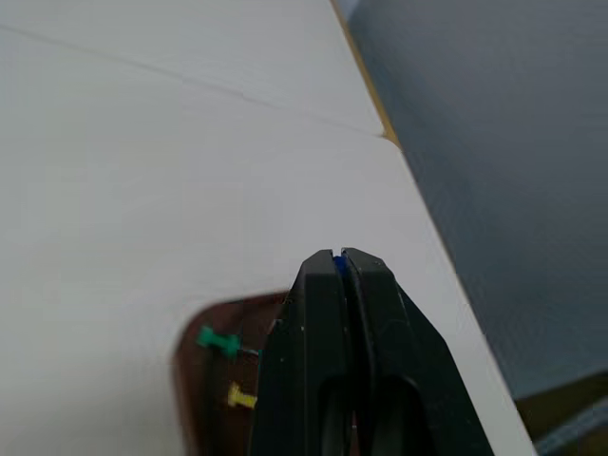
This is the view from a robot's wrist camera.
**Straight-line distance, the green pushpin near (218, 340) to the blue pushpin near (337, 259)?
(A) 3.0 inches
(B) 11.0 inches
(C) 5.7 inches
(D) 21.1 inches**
A

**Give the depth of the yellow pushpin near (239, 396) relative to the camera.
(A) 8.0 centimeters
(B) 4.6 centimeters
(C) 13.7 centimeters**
C

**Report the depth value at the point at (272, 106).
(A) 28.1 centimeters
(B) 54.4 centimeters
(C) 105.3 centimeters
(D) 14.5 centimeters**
A

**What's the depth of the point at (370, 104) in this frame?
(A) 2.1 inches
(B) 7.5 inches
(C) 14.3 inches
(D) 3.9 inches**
C

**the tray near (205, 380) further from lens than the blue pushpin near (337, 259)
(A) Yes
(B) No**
A

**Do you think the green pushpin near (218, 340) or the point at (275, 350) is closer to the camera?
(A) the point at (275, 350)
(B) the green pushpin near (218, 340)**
A

